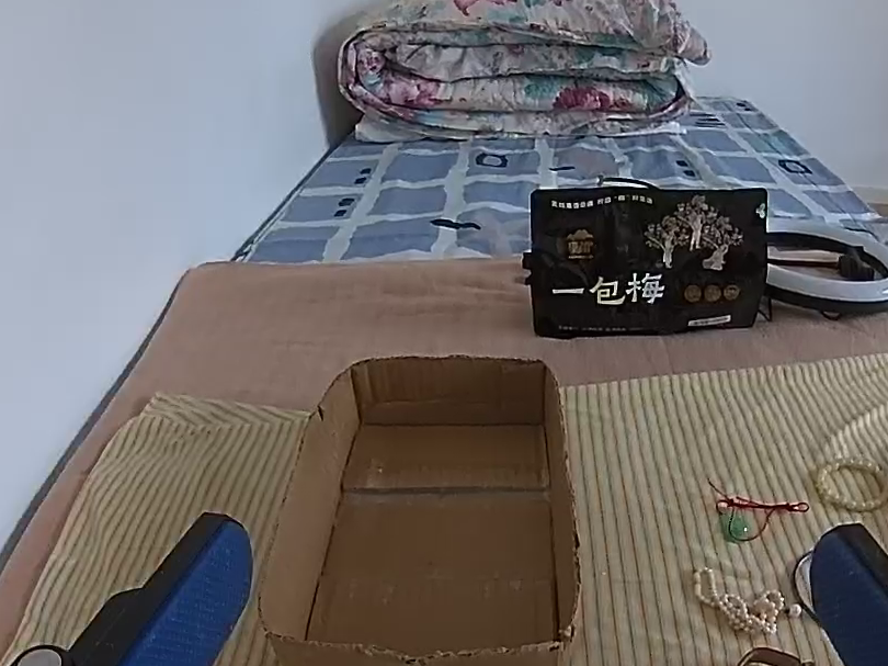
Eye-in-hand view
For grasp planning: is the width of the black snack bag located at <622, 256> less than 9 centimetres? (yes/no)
No
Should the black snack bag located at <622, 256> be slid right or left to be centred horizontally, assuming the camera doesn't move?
Left
